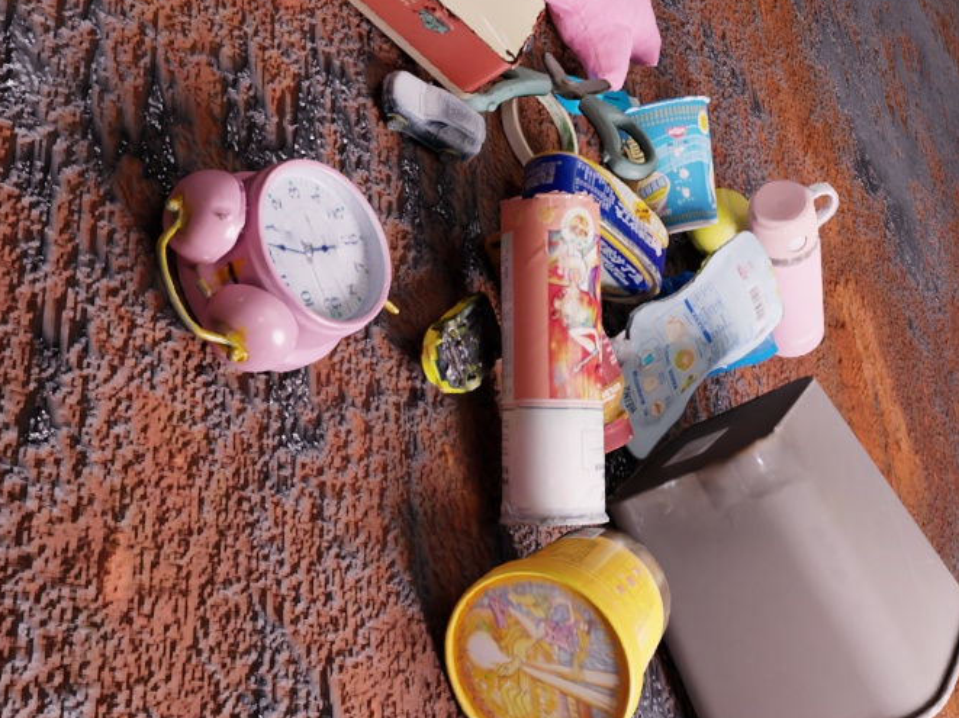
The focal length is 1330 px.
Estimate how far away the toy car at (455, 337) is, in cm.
87.7
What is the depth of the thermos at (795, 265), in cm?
122.6
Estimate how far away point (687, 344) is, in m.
1.04
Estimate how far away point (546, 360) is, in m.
0.85
